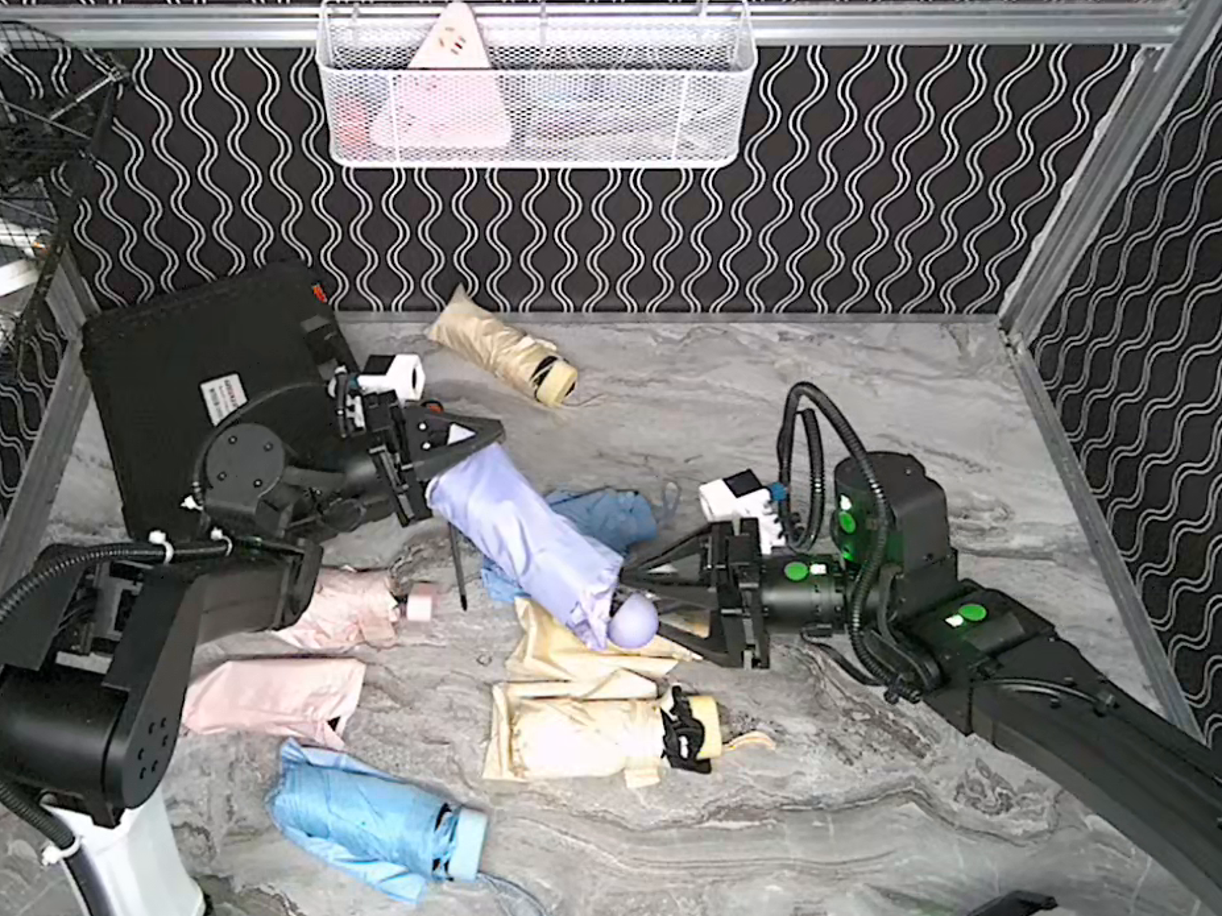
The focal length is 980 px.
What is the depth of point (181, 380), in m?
1.06
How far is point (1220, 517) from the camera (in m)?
0.92
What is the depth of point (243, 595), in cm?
66.2
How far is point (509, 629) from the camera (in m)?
0.96
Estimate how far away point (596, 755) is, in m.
0.85
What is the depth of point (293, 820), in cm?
82.2
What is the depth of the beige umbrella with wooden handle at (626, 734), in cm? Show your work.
Opposite edges: (487, 734), (766, 734)
Real size ≈ 25.1 cm
Size in the image = 766 − 487 = 279 px
Depth = focal length × real size ÷ size in the image = 980 × 25.1 ÷ 279 = 88.2 cm
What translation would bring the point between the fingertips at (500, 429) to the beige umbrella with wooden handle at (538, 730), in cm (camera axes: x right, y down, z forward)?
3.3, 26.3, 6.9
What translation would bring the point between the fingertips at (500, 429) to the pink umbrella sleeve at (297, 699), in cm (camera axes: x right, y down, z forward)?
-18.0, 24.0, 8.5
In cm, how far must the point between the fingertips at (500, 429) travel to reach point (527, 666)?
26.4
